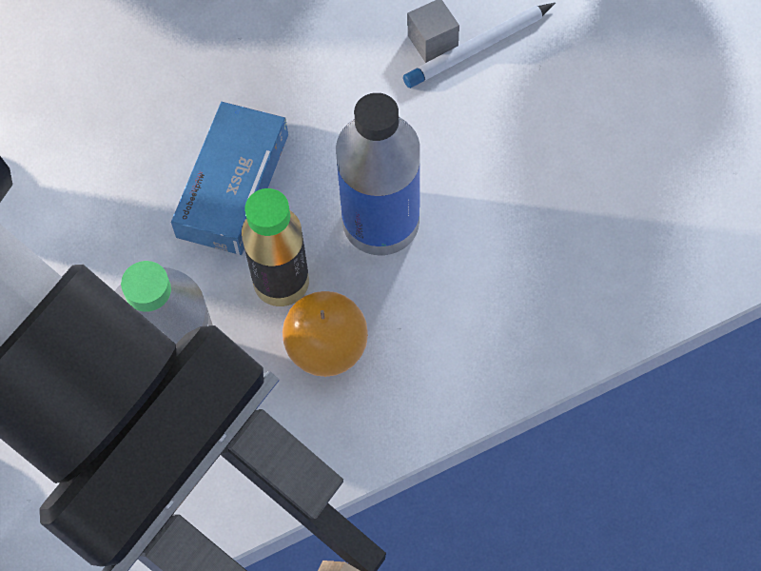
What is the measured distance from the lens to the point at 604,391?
1.041m

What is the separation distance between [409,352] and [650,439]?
700 mm

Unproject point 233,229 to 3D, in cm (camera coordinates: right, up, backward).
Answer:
(-11.0, 4.1, -104.7)

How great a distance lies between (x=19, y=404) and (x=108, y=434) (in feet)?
0.116

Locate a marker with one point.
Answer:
[476,45]

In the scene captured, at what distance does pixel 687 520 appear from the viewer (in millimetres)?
1610

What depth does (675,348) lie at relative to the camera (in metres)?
1.033

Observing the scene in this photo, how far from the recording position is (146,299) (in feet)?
2.915

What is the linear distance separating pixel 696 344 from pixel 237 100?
1.340 feet

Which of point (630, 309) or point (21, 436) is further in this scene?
point (630, 309)

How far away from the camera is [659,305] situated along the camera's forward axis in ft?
3.423

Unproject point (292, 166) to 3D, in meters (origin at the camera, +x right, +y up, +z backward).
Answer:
(-0.069, 0.094, -1.101)

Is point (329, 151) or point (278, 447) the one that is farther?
point (329, 151)

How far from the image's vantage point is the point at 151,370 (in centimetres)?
54.6

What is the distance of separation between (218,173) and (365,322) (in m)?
0.171

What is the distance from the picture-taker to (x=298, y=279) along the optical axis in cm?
102.2

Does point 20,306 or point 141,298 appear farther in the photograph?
point 141,298

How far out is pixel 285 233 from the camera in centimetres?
96.7
